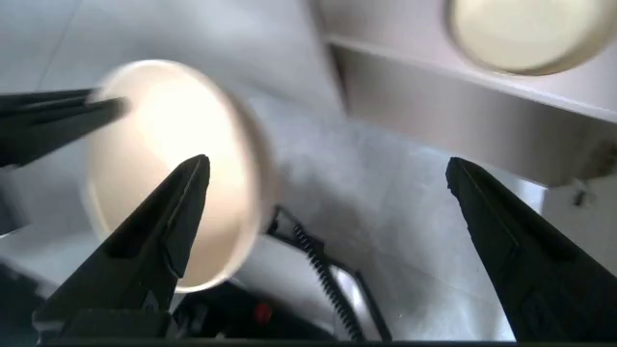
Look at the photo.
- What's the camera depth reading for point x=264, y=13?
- Its depth is about 12.9 inches.
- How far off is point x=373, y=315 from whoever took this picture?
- I'd estimate 19.6 inches.
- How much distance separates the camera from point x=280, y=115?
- About 32.0 inches from the camera.
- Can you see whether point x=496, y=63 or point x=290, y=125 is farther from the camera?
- point x=290, y=125
